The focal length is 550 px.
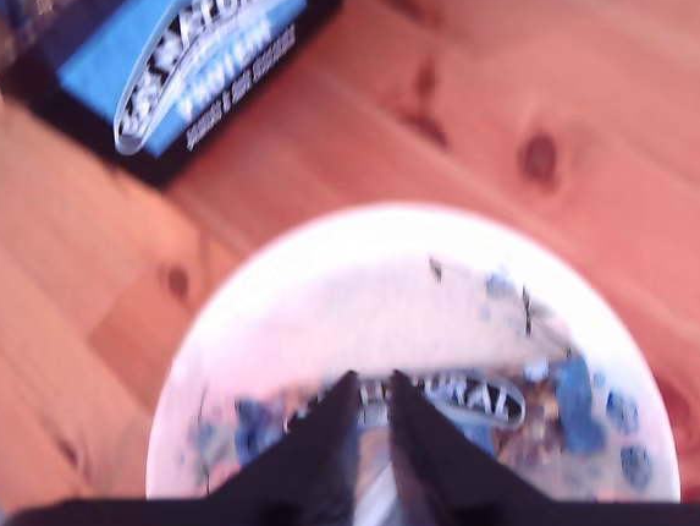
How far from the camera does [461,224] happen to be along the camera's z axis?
0.216 meters

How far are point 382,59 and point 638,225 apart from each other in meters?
0.146

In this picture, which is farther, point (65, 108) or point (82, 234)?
point (82, 234)

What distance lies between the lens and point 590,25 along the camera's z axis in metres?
0.258

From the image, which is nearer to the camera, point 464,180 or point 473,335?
point 473,335

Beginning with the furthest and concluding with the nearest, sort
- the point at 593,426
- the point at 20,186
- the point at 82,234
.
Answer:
the point at 20,186, the point at 82,234, the point at 593,426

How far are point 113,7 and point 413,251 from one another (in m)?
0.147

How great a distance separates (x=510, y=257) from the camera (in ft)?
0.698

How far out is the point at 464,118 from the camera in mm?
263

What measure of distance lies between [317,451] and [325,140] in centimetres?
21.2

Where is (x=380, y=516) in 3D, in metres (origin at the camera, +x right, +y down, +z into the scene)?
(0.011, 0.093, 0.201)

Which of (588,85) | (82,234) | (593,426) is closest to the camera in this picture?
(593,426)

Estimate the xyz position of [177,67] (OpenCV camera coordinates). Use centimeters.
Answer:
(-7.5, -8.5, 24.6)

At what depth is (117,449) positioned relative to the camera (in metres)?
0.270

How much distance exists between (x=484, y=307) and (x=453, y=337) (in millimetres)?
18

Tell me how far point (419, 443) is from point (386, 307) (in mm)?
147

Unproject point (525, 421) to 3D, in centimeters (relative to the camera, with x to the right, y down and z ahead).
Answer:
(6.4, 5.8, 19.9)

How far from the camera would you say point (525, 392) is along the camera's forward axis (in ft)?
0.659

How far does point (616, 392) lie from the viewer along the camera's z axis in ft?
0.640

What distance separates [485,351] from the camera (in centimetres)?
22.5

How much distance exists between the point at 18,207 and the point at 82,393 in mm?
119

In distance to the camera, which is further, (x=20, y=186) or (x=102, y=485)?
(x=20, y=186)

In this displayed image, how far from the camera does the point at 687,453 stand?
0.678 ft
